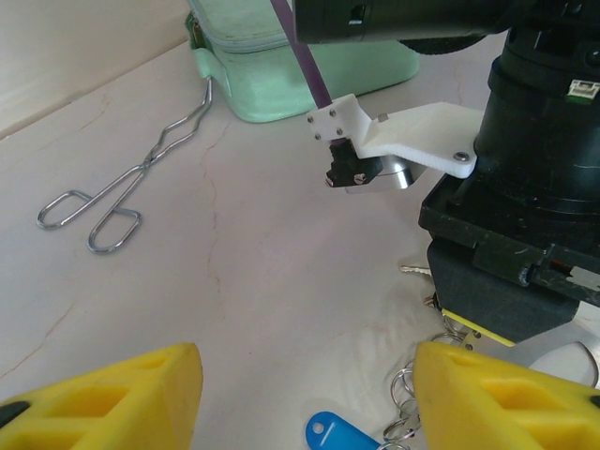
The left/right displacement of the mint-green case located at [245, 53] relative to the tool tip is 5.4cm left.
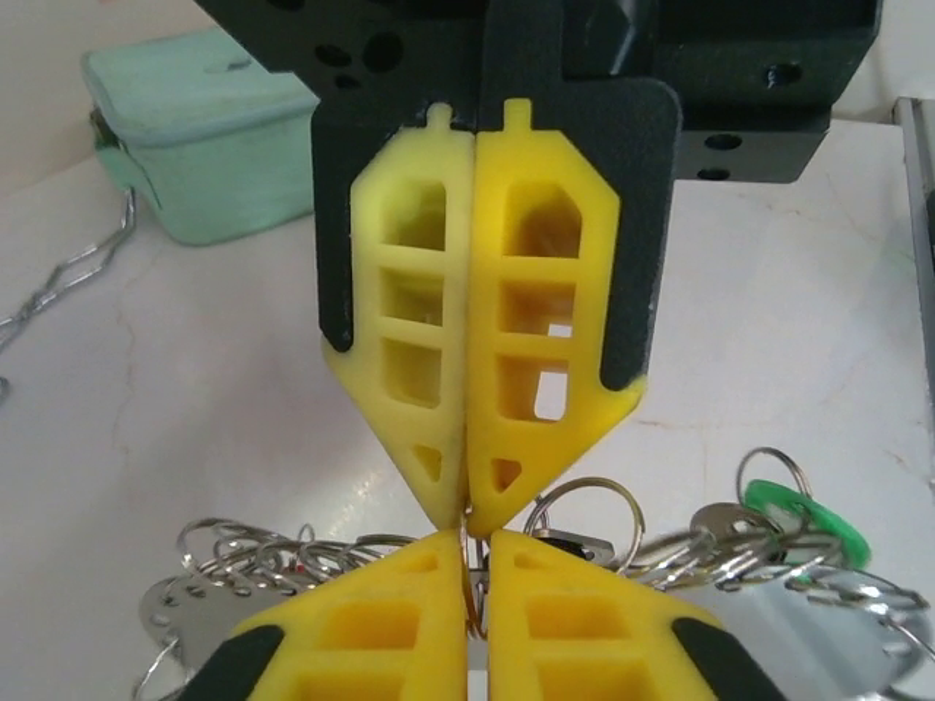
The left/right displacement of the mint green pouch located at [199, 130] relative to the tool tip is 18.0cm left.
